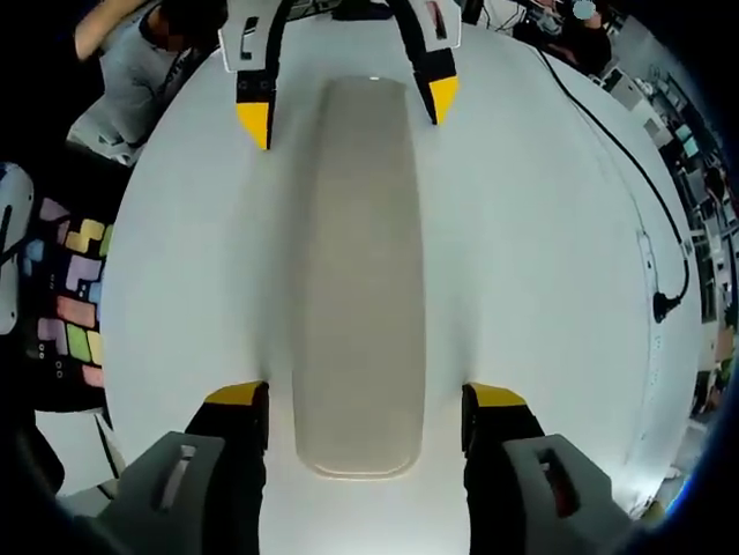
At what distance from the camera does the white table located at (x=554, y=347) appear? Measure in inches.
4.6 in.
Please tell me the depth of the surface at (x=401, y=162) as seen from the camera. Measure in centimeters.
I'd say 14.3 cm.
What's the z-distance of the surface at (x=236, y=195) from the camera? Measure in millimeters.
Approximately 139 mm.
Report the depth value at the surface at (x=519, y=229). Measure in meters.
I'd say 0.134 m.
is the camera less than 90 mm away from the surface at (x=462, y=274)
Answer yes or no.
No.
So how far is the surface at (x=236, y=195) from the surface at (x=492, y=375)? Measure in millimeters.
About 193 mm, straight-line.
